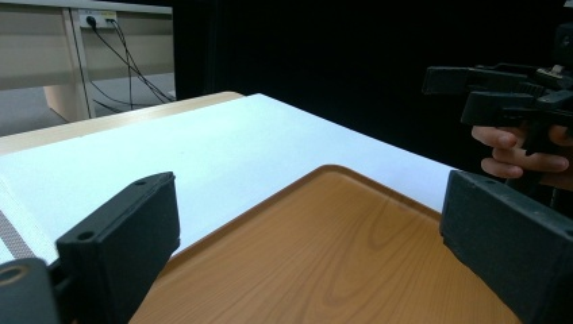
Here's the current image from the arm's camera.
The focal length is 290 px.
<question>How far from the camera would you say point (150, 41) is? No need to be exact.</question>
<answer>Depth: 1437 mm.</answer>
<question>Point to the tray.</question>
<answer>(325, 257)</answer>
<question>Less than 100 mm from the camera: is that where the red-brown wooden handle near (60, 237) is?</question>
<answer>I don't see the red-brown wooden handle anywhere in the frame.</answer>
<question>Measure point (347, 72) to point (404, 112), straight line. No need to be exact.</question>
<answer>Around 228 mm.</answer>
